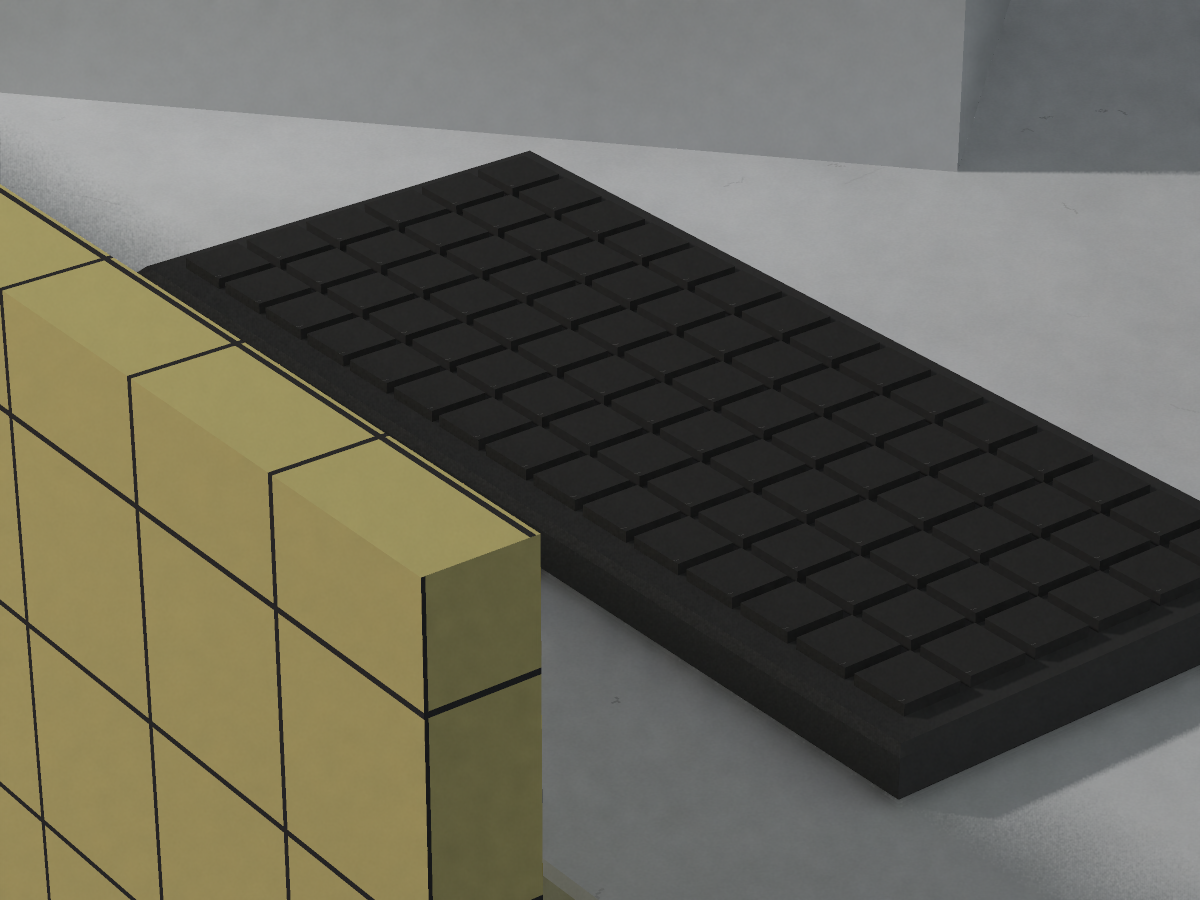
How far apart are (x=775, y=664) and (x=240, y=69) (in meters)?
0.370

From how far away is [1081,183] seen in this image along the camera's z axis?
108.3 cm

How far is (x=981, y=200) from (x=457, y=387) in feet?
0.684

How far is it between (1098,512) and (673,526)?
99mm

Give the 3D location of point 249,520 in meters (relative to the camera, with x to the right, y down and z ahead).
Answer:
(-0.050, 0.010, 0.545)

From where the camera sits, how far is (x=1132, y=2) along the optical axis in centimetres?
121.0

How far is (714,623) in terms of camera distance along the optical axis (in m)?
0.836

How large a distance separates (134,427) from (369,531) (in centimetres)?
6.0

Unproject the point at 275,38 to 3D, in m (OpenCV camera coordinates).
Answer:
(-0.095, -0.121, 1.115)

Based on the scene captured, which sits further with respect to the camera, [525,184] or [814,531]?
[525,184]

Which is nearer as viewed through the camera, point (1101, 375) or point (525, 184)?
point (1101, 375)

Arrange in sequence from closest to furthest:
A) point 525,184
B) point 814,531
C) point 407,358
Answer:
point 814,531, point 407,358, point 525,184

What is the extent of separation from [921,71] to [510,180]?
12.6 cm

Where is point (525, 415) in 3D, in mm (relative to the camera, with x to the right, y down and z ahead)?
(-18, -8, 922)

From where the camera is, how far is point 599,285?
3.226ft

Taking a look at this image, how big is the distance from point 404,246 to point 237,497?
0.462 m

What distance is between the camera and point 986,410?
92.0 cm

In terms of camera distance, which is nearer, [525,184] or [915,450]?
[915,450]

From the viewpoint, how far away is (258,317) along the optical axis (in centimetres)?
97.2

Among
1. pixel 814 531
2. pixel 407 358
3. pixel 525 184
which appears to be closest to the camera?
pixel 814 531

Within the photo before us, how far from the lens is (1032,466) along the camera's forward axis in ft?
2.936

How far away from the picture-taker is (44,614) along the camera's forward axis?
611 millimetres

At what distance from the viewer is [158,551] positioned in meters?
0.571
